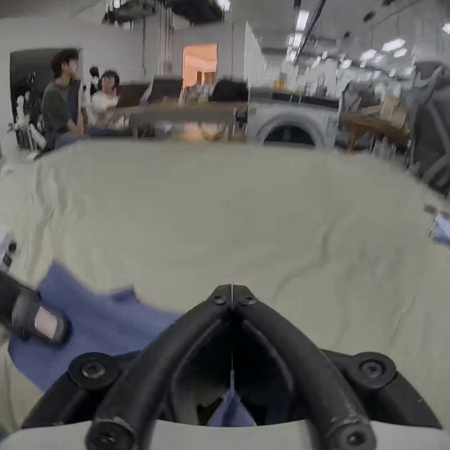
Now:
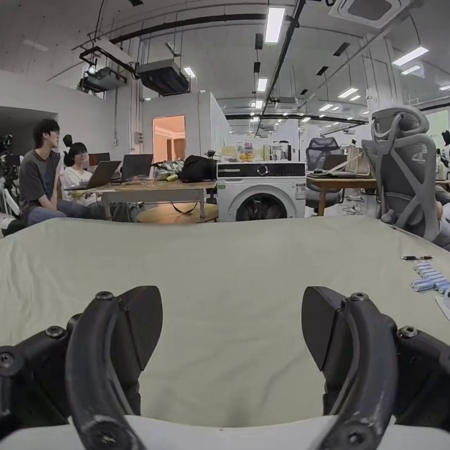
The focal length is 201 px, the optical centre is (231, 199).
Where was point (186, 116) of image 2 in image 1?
[219, 45]
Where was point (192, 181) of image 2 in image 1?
[223, 101]
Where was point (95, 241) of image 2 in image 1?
[122, 155]
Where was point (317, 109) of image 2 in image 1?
[359, 56]
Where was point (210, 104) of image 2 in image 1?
[245, 34]
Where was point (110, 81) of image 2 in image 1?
[137, 11]
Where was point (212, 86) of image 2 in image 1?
[248, 17]
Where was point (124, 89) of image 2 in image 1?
[152, 18]
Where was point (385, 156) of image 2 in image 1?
[422, 107]
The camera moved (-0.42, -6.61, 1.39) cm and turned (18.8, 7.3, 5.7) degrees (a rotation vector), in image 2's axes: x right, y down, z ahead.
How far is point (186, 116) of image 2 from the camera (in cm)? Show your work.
Match in image 1: (219, 45)
Lens distortion: too large to triangulate
Depth ~ 588.4 cm
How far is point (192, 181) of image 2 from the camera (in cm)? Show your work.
Match in image 1: (223, 101)
Lens distortion: too large to triangulate
Depth ~ 122.4 cm
